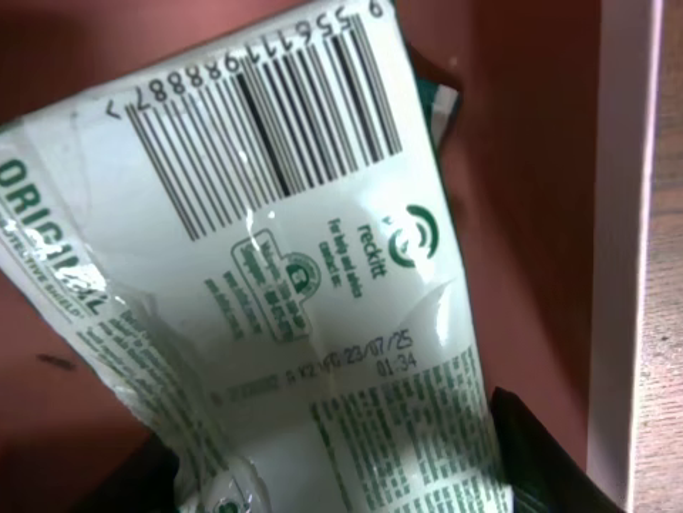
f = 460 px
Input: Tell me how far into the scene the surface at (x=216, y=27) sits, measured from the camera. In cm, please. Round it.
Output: 15
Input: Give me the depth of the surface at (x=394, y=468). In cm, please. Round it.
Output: 7
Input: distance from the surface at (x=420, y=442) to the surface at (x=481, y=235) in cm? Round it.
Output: 11
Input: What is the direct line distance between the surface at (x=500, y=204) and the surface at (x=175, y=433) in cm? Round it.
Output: 13
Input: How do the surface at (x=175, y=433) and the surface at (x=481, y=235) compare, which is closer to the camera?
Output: surface at (x=175, y=433)
